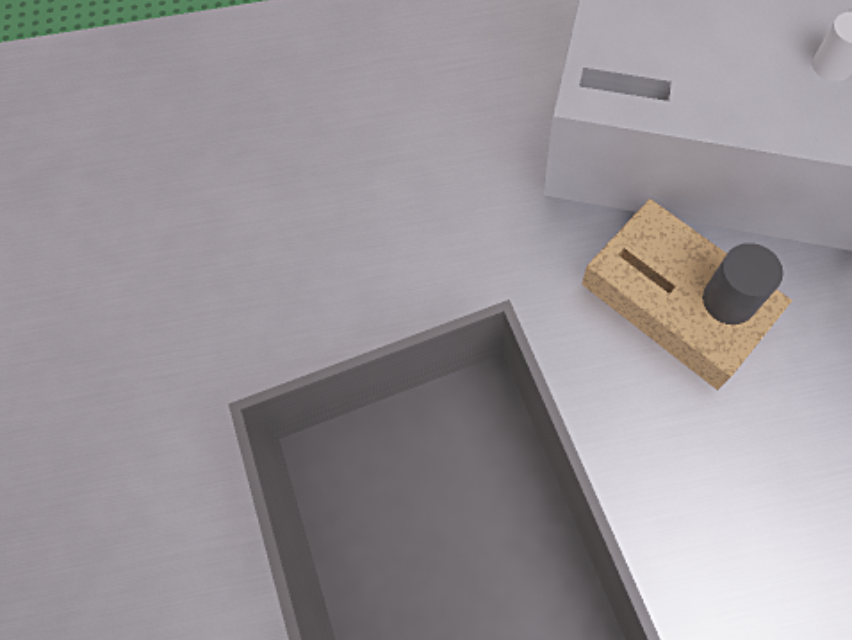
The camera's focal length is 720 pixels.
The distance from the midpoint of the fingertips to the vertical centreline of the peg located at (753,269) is 14.6 centimetres.
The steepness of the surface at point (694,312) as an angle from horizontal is 1°.
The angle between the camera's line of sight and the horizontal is 68°.
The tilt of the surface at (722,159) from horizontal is 90°.
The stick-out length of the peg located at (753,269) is 2.6 centimetres.
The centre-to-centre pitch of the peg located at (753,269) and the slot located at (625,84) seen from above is 7.8 centimetres.
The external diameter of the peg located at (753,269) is 1.9 centimetres.
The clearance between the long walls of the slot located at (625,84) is 0.9 centimetres.
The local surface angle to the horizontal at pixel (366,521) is 0°.
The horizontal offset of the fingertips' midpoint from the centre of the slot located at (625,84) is 19.3 centimetres.
